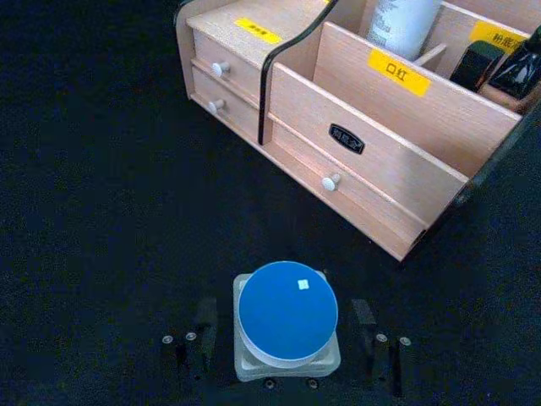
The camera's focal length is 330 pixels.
1. Does point (241,231) appear deeper in the image than point (242,152)? Answer yes or no.
No.
2. Find the distance between point (136,56) and the camera. Roughly is fine. Answer in a sentence.
The distance from the camera to point (136,56) comes out to 16 inches.
3. I need to know: is point (497,300) over 3.9 inches from the camera? Answer yes or no.
Yes.
4. checking depth order, point (423,78) or point (172,152) nearer the camera? Answer in a sentence.
Comparing point (423,78) and point (172,152), the smaller distance from the camera belongs to point (423,78).
5. Please report the distance between the lens and point (57,43). Roughly is fine. Answer in a sentence.
Point (57,43) sits 16 inches from the camera.
6. What's the length of the vector from point (241,231) to point (242,152)? Roughly is fine. Answer in a sentence.
Point (242,152) lies at a distance from point (241,231) of about 3 inches.
7. What's the as-the-crow-flies distance from point (497,300) to point (136,56)? Roughly is fine. Answer in a sentence.
Taking depth into account, point (497,300) and point (136,56) are 18 inches apart.
